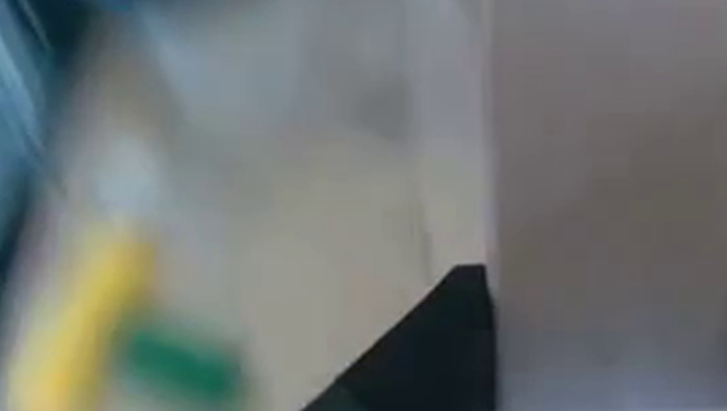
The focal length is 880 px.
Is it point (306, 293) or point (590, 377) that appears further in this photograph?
point (306, 293)

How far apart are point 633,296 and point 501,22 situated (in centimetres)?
3.2

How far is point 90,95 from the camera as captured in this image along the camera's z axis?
0.597 metres

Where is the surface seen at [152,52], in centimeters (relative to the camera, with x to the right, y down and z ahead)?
(-13.2, -10.0, 59.8)

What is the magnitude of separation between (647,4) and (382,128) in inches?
13.91

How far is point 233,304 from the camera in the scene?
16.22 inches

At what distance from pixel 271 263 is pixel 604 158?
336 millimetres

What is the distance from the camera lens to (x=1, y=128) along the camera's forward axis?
0.547 meters

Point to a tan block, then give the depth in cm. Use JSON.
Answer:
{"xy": [620, 125], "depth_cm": 8.8}

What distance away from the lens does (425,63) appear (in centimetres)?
45.3

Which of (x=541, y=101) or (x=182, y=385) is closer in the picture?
(x=541, y=101)

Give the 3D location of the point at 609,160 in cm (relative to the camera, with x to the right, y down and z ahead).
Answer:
(2.6, -0.5, 8.8)

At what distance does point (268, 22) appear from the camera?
55.3cm

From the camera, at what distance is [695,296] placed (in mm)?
89

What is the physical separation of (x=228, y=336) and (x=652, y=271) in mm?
326

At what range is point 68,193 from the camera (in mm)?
532

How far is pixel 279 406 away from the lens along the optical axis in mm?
362
